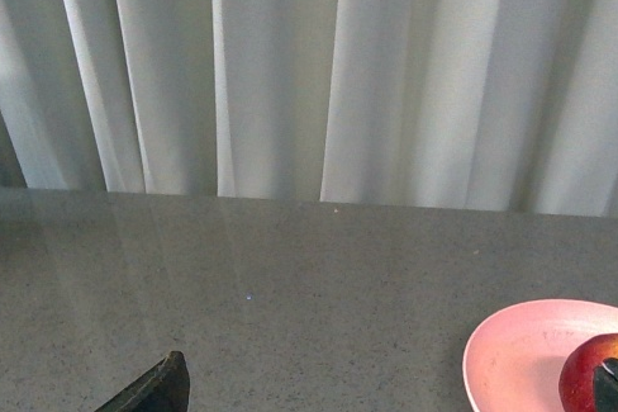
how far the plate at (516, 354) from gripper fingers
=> ~38.5 cm
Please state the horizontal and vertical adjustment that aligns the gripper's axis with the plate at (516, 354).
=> 15.0 cm to the right; 22.5 cm down
